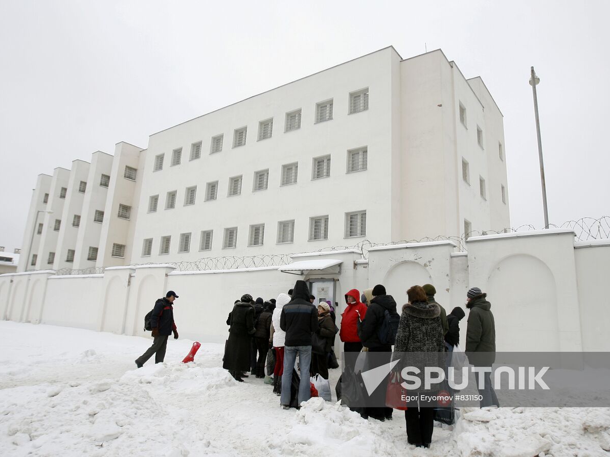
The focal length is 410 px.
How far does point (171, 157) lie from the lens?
2955 centimetres

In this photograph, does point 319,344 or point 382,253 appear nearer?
point 319,344

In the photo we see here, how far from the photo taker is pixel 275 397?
25.8 ft

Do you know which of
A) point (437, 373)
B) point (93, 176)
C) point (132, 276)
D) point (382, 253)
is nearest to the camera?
point (437, 373)

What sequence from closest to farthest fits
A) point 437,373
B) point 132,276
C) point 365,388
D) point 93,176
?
point 437,373, point 365,388, point 132,276, point 93,176

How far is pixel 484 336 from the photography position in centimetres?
627

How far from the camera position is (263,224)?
905 inches

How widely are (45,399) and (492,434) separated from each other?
5.71m

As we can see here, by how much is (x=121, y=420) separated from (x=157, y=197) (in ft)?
86.0

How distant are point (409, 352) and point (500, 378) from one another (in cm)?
461

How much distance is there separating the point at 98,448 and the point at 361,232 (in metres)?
15.3

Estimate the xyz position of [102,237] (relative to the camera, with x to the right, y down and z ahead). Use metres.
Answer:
(-15.81, 0.71, 32.51)

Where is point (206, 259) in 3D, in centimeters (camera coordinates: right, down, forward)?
(-592, 187, 2484)

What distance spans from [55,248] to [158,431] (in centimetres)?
4017

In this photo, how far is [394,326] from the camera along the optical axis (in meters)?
6.30

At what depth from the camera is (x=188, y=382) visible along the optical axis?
842cm

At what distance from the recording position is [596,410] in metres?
4.92

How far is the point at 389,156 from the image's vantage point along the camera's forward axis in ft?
61.7

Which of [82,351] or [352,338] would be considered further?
[82,351]

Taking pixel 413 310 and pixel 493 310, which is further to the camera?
pixel 493 310

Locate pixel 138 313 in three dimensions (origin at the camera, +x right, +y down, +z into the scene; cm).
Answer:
(-771, 394, 1928)

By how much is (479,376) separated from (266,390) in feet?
14.2

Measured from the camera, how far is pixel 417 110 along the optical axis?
65.5 feet
